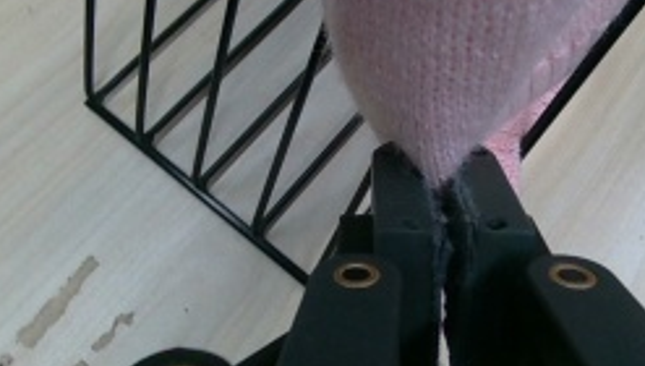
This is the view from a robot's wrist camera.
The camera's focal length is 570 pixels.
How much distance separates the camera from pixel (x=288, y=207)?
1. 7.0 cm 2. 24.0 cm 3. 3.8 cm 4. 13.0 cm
2
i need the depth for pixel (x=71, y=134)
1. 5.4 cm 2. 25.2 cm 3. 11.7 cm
2
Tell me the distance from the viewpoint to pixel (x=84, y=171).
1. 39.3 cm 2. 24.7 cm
2
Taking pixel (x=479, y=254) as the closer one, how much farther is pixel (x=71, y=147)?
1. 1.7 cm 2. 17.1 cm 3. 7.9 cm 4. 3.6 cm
2
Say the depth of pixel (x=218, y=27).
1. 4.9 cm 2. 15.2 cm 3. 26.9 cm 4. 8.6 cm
3
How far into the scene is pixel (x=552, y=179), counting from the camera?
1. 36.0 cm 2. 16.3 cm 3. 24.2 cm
3
